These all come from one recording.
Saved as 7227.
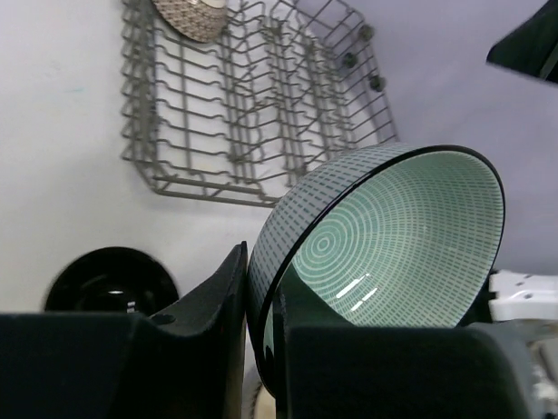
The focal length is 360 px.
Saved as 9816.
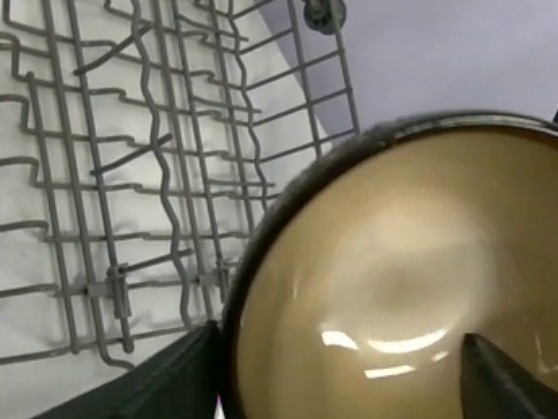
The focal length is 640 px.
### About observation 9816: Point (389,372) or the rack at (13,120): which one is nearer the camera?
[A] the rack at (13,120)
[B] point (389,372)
[B] point (389,372)

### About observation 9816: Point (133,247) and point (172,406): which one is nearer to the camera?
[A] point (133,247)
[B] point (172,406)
[B] point (172,406)

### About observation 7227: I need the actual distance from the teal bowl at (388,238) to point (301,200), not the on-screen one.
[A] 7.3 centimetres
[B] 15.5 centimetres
[A] 7.3 centimetres

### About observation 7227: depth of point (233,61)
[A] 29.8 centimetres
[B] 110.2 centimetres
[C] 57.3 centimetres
[C] 57.3 centimetres

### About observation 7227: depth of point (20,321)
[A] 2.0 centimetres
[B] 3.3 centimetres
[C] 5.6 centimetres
[B] 3.3 centimetres

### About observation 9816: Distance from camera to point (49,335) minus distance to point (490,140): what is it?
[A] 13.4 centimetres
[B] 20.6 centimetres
[B] 20.6 centimetres

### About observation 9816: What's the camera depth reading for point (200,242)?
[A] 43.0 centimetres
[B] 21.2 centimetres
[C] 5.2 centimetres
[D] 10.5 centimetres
[A] 43.0 centimetres

